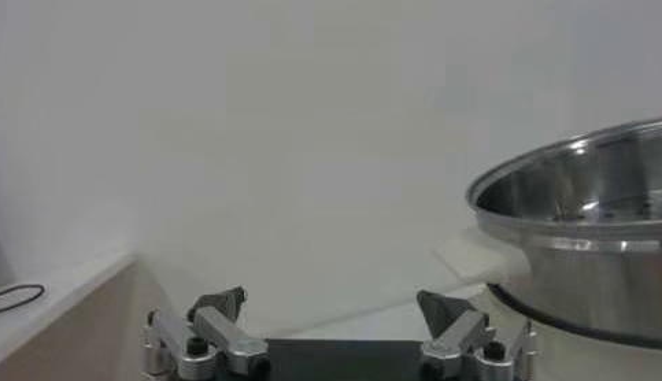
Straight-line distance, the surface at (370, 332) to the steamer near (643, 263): eighteen inches.
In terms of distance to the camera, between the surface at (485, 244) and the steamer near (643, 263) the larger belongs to the surface at (485, 244).
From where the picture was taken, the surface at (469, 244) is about fourteen inches away.
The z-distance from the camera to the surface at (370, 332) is twenty-six inches.
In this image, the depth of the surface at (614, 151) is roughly eighteen inches.
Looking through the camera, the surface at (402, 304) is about twenty-eight inches away.
